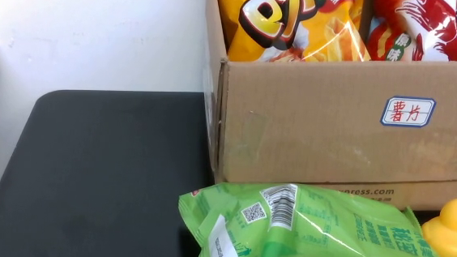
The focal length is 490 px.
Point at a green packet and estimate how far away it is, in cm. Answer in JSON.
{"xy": [305, 242], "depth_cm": 35.1}
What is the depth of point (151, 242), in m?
0.426
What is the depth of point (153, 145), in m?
0.539
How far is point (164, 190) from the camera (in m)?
0.480
